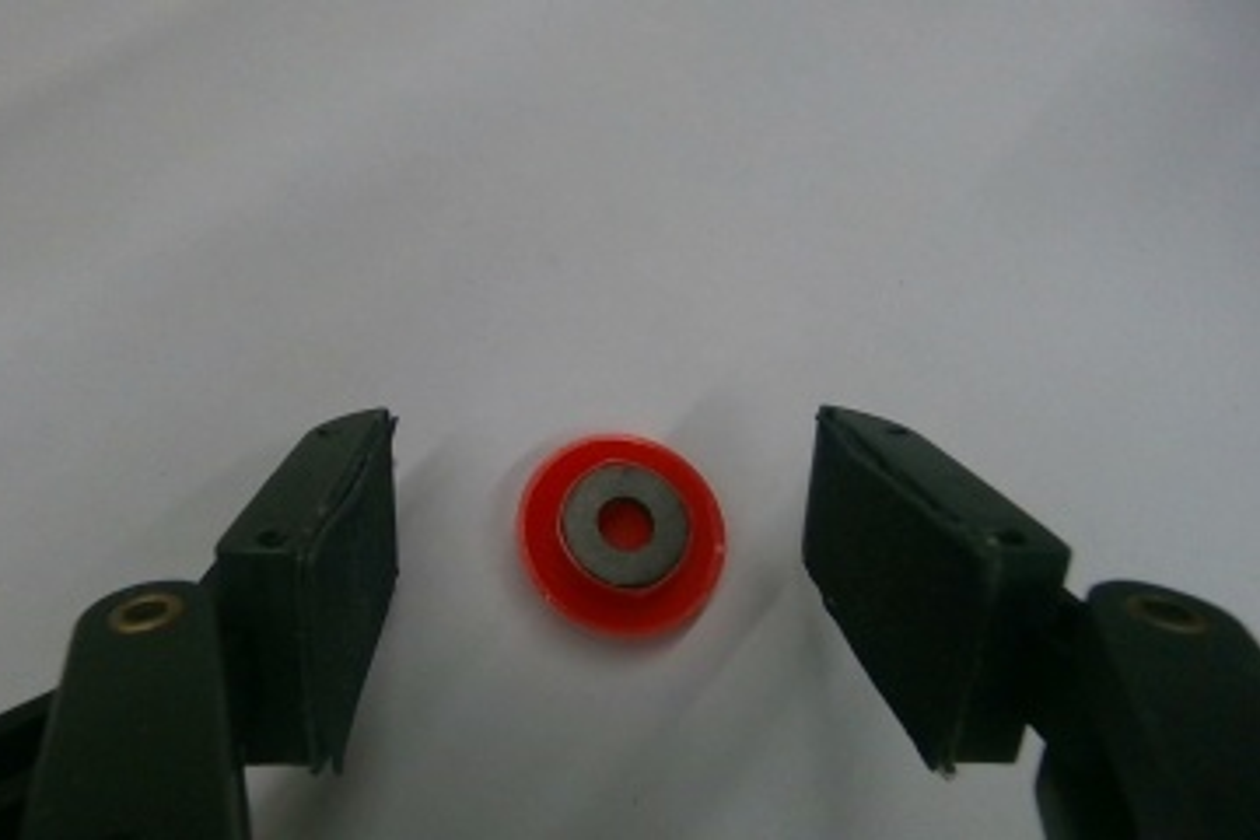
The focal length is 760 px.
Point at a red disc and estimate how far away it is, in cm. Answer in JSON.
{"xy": [621, 610], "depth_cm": 10.5}
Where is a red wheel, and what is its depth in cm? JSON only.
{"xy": [621, 530], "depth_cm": 10.9}
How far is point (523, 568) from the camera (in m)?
0.11
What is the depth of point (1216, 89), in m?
0.17
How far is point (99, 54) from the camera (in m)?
0.15
